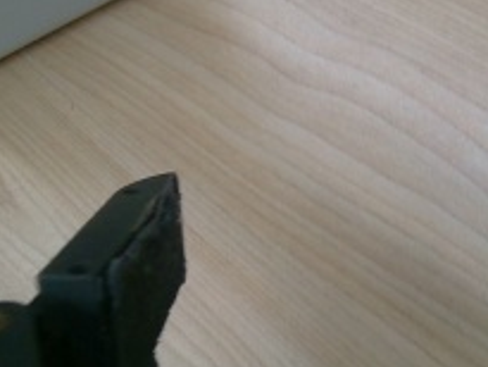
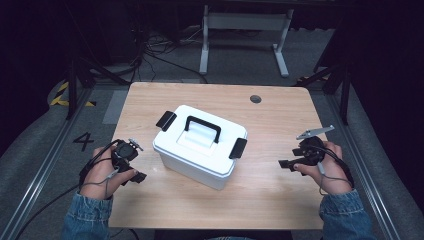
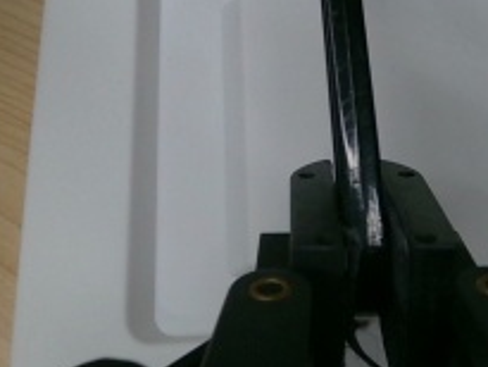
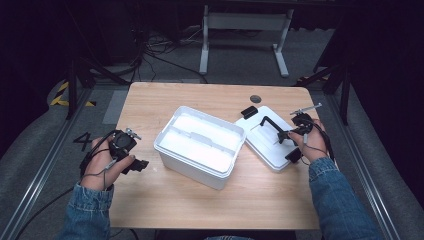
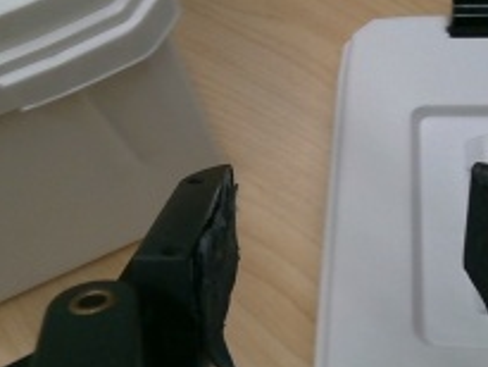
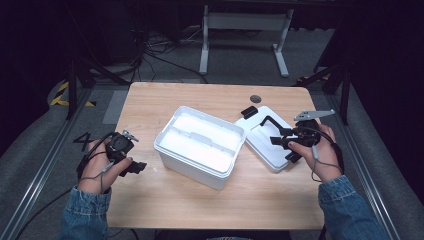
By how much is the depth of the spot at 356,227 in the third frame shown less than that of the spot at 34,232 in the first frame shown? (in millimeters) 131
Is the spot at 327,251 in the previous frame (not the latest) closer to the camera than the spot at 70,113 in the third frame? No
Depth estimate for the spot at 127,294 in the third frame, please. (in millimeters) 127
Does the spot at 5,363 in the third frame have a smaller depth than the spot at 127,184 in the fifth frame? Yes
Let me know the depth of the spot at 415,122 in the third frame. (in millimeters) 132
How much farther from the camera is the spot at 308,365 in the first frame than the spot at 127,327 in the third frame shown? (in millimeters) 54
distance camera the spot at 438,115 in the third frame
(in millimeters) 130
